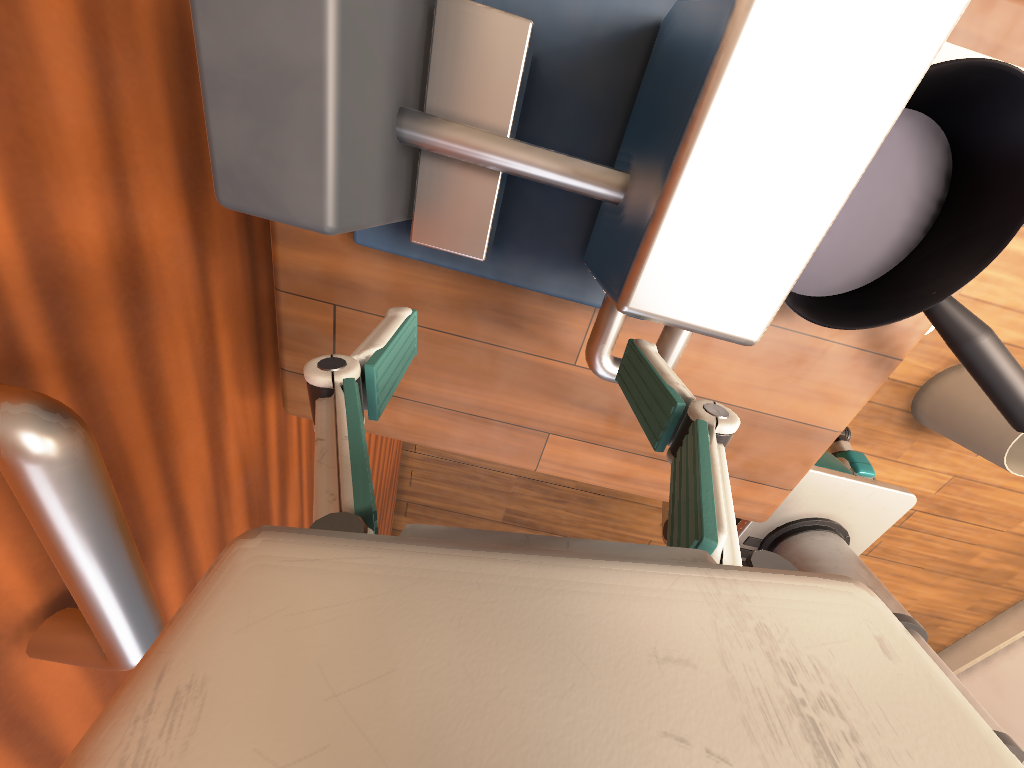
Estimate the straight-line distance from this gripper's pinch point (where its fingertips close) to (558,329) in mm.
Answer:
154

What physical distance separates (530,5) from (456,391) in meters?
0.276

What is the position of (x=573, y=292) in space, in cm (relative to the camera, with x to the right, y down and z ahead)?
(4.8, -7.1, 28.0)

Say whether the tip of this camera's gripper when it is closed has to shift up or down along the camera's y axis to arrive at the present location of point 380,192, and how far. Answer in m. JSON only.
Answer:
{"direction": "up", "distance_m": 0.084}

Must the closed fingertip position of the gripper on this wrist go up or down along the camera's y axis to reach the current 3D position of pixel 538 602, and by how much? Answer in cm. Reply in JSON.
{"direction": "down", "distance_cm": 4.1}

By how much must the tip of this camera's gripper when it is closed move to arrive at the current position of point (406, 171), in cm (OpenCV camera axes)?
(-6.7, -11.2, 3.9)

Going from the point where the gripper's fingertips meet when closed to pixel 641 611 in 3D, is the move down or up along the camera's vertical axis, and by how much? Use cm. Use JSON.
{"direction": "down", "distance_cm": 4.2}

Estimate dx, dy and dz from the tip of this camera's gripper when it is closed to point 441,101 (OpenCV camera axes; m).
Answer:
(-0.043, -0.141, 0.024)

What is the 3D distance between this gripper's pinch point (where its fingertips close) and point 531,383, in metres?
0.173

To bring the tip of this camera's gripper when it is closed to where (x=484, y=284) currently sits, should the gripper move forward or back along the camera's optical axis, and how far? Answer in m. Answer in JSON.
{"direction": "forward", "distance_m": 0.131}

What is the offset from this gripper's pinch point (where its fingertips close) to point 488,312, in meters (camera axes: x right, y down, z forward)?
(-0.025, -0.049, 0.142)

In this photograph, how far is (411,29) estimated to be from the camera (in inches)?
6.77

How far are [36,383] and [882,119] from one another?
446mm

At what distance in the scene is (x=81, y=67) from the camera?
0.211 metres

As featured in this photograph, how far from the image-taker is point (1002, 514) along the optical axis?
149.5 cm

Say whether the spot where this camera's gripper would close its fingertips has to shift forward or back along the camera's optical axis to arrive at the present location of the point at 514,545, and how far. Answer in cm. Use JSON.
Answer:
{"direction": "back", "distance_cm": 11.4}

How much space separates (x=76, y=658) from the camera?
0.794 ft

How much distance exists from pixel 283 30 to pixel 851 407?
1.548ft

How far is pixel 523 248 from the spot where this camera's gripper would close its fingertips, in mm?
129

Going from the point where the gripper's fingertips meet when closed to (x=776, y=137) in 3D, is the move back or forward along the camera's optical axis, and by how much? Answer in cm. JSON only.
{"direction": "back", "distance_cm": 4.7}
